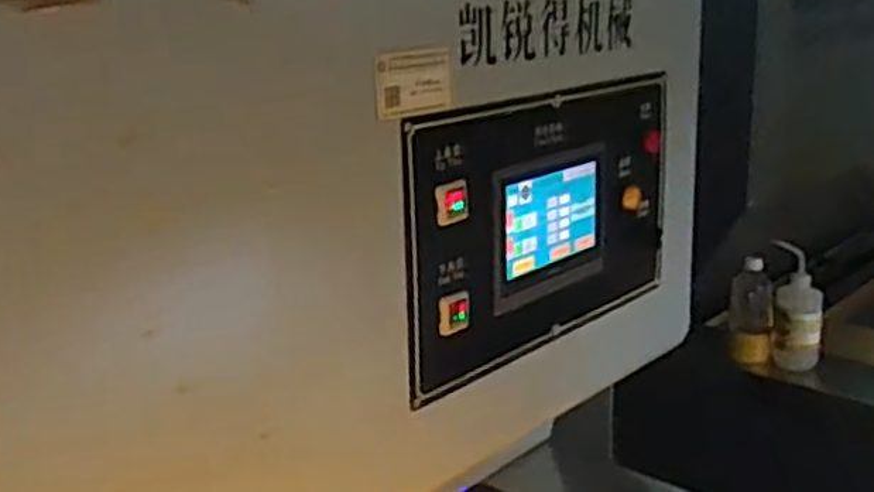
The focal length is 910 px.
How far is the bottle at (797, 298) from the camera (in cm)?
156.0
